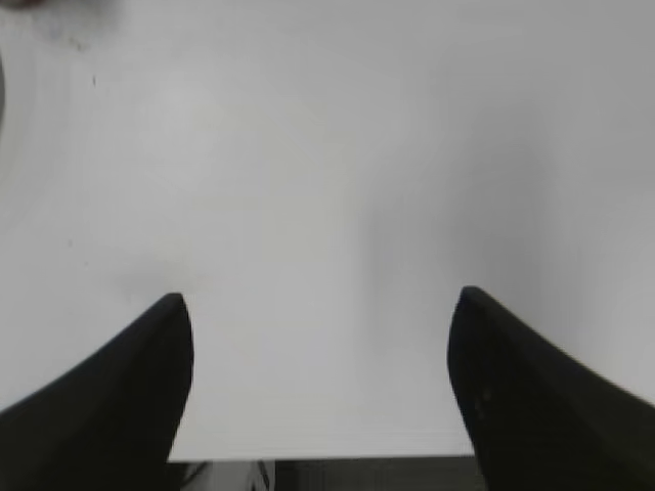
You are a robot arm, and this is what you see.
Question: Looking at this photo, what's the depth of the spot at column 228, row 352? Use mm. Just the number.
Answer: 331

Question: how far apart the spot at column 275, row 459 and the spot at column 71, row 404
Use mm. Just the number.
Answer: 305

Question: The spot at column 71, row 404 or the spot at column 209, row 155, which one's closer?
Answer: spot at column 71, row 404

